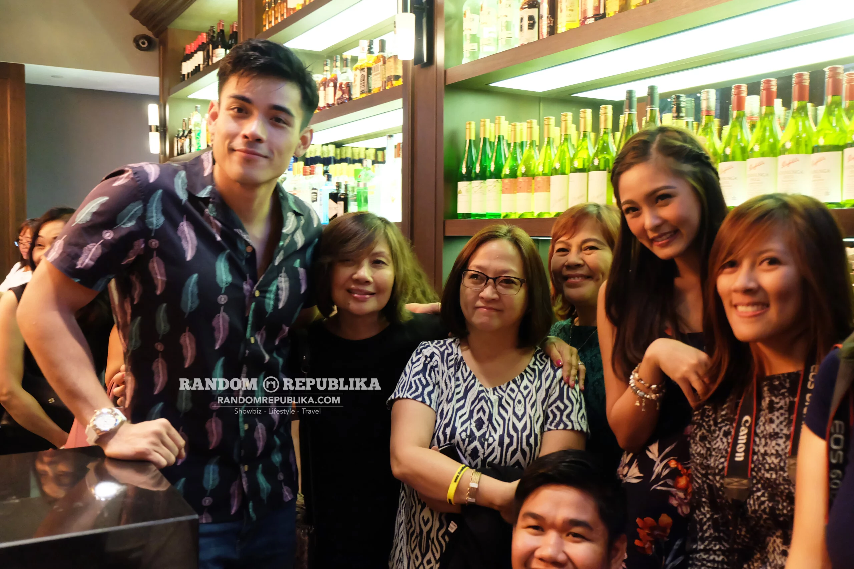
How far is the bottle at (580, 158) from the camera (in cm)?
231.7
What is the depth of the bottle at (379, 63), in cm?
337.6
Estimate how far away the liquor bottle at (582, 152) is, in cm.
231.7
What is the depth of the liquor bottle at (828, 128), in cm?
175.3
